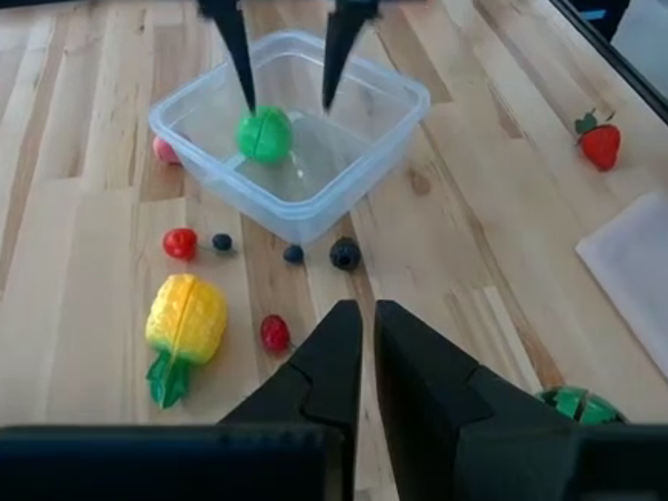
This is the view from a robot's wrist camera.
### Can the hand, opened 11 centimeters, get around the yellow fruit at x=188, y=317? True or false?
true

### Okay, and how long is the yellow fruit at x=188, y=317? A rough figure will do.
At its longest, the yellow fruit at x=188, y=317 measures roughly 8 centimeters.

